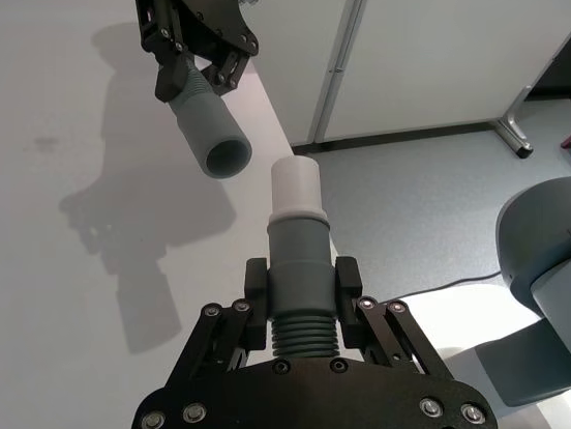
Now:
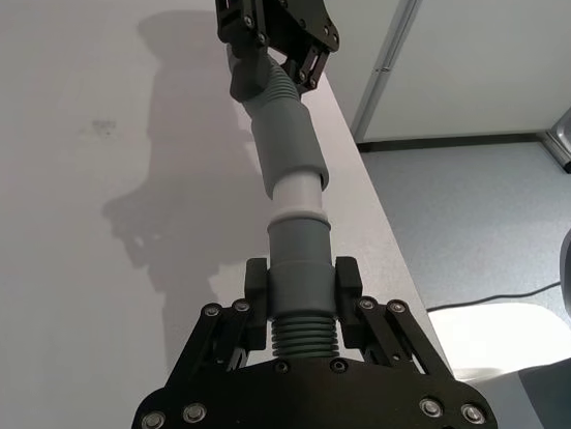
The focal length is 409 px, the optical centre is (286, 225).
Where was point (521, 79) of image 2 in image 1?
[469, 71]
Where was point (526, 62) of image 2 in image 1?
[471, 56]
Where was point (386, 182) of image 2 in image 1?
[349, 179]
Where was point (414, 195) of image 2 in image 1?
[377, 189]
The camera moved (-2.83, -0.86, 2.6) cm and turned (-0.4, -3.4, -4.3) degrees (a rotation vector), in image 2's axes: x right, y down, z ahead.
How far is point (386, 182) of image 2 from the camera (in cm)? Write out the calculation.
In image 1: (349, 179)
Lens distortion: small
With the camera's turn undone = (349, 179) rotated by (0.4, 3.4, 4.3) degrees = (378, 181)
Shift in x = 378 - 386 = -8 px, too small to triangulate
Depth ≈ 166.3 cm
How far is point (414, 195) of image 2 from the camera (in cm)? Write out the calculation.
In image 1: (377, 189)
Lens distortion: small
With the camera's turn undone = (377, 189) rotated by (0.4, 3.4, 4.3) degrees = (405, 194)
Shift in x = 405 - 414 = -9 px, too small to triangulate
Depth ≈ 164.8 cm
